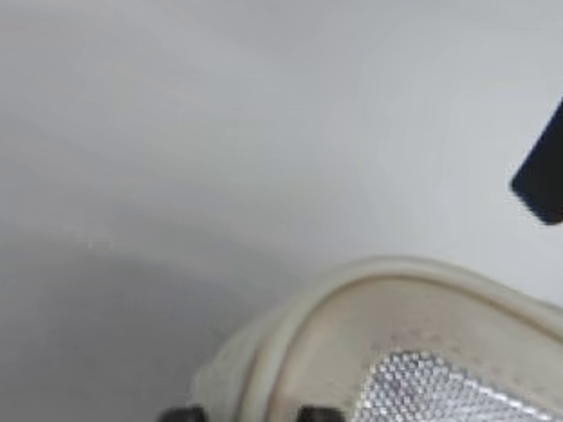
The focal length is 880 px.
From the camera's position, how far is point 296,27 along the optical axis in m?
0.33

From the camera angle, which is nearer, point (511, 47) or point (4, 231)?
point (4, 231)

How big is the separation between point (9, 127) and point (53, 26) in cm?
4.1

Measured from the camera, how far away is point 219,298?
0.915 feet

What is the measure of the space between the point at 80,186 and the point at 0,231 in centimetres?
2.9

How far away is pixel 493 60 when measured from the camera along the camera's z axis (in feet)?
1.14

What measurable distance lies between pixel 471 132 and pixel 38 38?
0.16 meters

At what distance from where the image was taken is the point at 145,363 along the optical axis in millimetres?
264

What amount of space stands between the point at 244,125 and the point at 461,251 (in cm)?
8.7

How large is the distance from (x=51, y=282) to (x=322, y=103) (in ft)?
0.38

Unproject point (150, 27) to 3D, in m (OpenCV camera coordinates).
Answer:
(-0.046, -0.064, 0.310)

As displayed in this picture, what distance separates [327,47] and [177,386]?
5.44 inches

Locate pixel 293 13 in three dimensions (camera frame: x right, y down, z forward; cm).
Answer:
(0.4, -7.3, 33.0)

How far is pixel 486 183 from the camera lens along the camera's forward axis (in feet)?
1.06

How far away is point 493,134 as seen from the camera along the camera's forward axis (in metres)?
0.33

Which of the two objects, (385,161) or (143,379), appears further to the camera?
(385,161)

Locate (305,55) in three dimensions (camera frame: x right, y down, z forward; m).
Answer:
(0.009, -0.056, 0.324)

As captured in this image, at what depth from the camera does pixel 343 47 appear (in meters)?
0.33

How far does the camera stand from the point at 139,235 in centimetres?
27.9

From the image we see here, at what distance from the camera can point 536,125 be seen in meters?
0.34

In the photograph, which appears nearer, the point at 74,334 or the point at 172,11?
the point at 74,334
